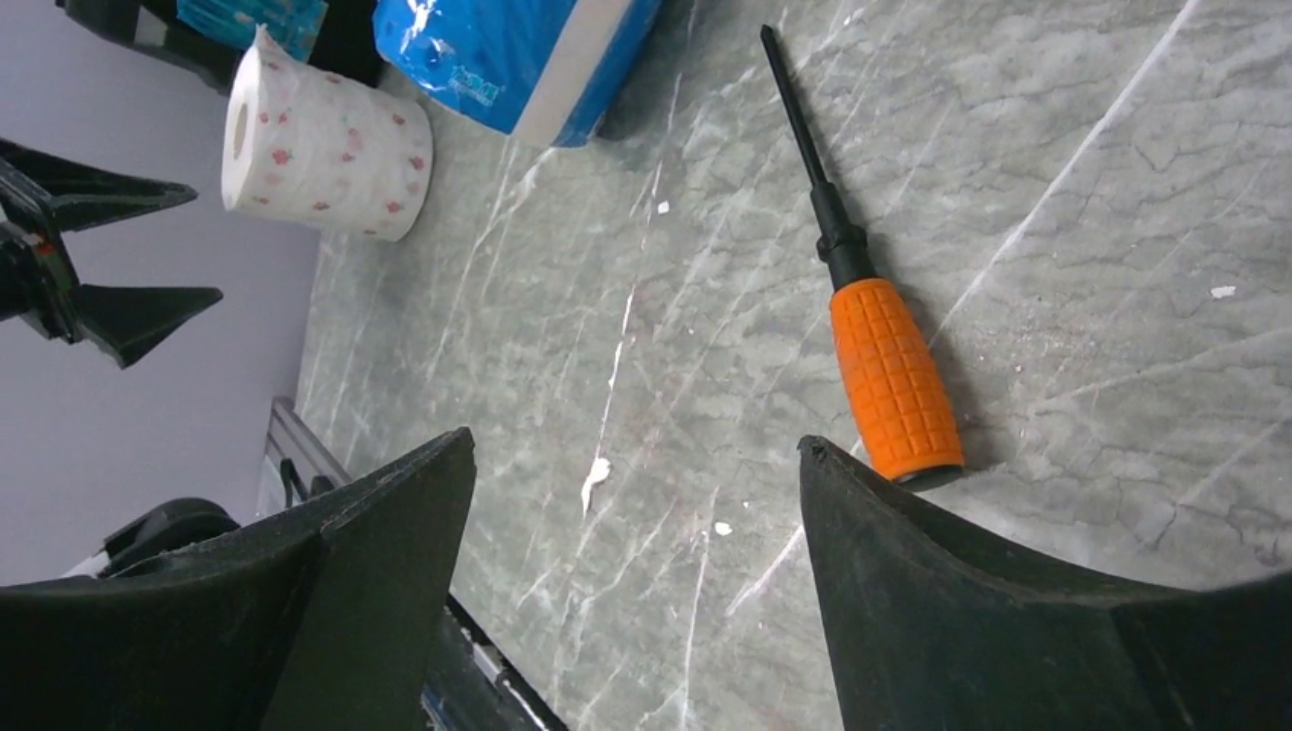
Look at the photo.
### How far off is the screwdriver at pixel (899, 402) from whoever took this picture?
0.185 m.

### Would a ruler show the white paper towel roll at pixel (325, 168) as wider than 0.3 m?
No

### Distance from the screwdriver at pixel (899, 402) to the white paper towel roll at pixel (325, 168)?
It comes to 0.410 m.

